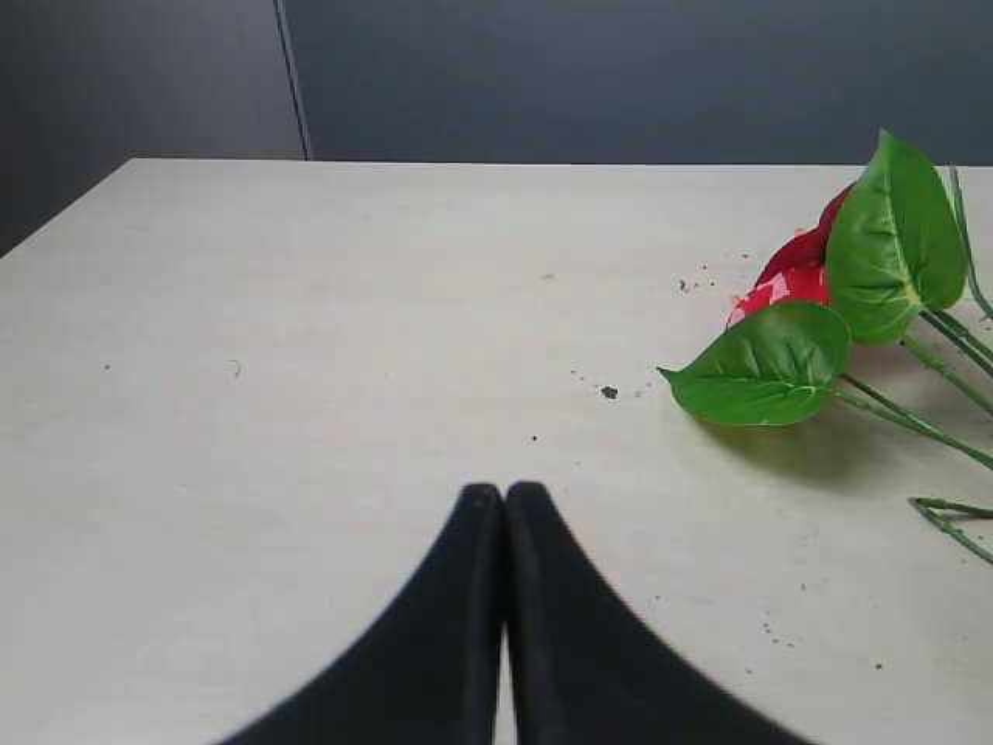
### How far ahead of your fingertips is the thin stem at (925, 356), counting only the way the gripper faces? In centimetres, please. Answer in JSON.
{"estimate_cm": 25.3}

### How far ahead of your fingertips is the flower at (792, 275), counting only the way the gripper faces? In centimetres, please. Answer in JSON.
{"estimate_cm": 26.9}

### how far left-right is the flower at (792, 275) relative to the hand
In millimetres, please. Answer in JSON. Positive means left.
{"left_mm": -147}

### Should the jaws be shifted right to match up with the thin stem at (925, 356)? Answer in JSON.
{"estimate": true}

